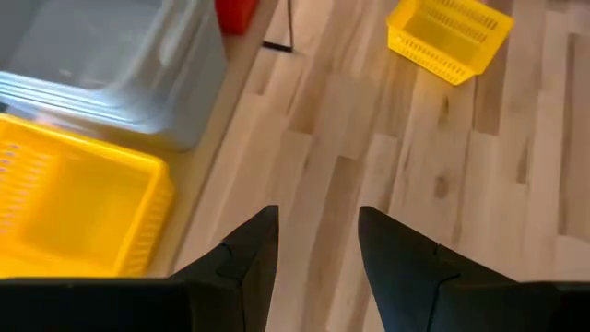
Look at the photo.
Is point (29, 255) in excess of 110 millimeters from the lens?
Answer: Yes
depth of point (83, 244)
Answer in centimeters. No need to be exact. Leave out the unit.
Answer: 27
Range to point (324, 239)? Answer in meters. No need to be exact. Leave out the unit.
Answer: 0.41
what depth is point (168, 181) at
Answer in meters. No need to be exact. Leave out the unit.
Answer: 0.25
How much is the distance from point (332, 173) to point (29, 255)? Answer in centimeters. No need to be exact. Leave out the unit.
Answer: 34
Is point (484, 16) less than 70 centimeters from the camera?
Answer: Yes
